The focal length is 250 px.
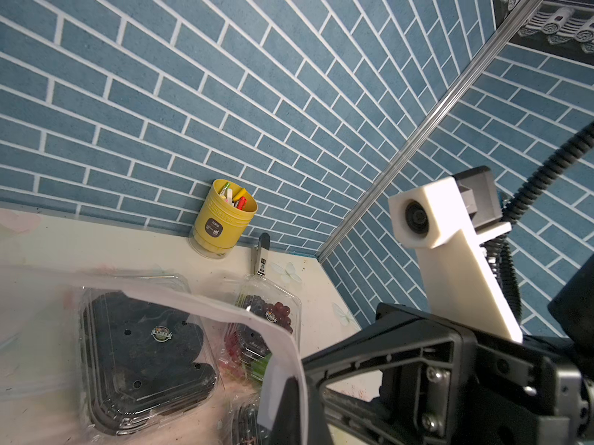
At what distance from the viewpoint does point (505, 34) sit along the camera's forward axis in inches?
28.94

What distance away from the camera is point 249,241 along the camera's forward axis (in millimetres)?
814

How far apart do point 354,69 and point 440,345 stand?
0.637 m

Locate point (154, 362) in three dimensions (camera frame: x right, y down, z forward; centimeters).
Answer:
(-17.3, 15.9, 29.5)

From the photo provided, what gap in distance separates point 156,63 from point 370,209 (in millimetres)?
749

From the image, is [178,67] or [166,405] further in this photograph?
[178,67]

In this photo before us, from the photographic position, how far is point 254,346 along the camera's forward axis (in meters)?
0.411

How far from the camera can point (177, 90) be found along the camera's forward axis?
1.529ft

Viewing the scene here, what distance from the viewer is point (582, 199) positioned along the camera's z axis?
576 millimetres

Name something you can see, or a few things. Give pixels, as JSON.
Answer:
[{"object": "purple grape box", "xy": [271, 315]}]

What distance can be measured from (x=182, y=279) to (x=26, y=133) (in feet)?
1.076

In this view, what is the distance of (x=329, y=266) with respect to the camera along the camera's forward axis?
1.011 m

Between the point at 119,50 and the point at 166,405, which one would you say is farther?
the point at 119,50

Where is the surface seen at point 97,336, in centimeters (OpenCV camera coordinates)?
(-23.4, 12.6, 28.6)

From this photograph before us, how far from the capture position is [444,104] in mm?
817

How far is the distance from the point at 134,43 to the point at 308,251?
76.9 centimetres

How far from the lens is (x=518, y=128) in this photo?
27.10 inches

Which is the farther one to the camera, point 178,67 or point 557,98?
point 557,98
